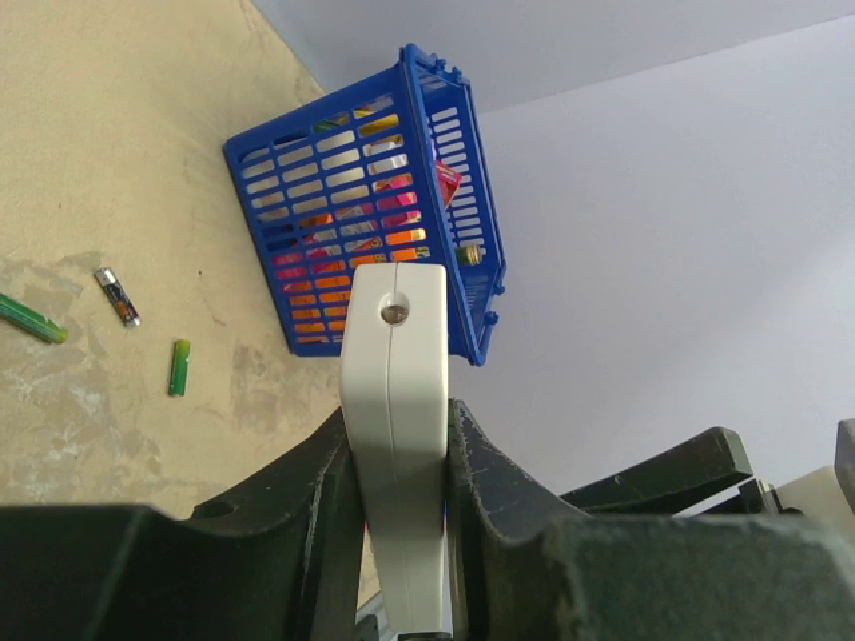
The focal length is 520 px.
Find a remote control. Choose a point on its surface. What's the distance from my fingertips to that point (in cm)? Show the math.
Where the fingertips would meet: pixel (407, 410), depth ≈ 14.8 cm
Remote control: pixel (394, 401), depth ≈ 9.4 cm
Forward = object depth - fingertip depth = 9.4 - 14.8 = -5.4 cm
Right of the fingertips ≈ 0.1 cm
Down from the fingertips ≈ -1.1 cm
Total distance = √(forward² + right² + down²) = √((-5.4)² + 0.1² + (-1.1)²) = 5.5 cm
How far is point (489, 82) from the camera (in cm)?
84.4
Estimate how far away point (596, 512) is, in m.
0.221
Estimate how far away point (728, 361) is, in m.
0.745
